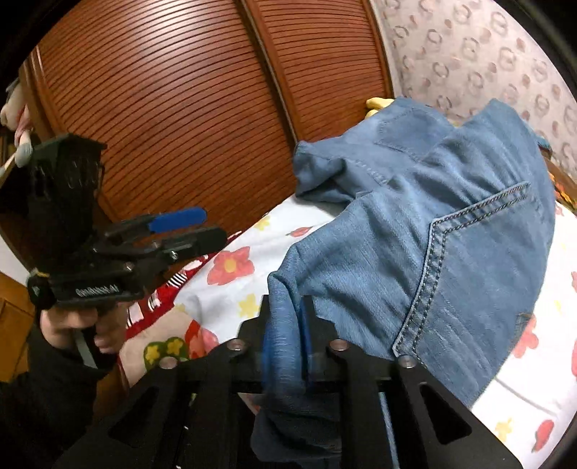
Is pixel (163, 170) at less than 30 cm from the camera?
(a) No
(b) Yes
(a)
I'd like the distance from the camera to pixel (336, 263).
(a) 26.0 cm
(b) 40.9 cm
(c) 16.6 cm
(c)
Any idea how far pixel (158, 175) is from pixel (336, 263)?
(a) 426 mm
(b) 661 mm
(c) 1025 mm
(b)
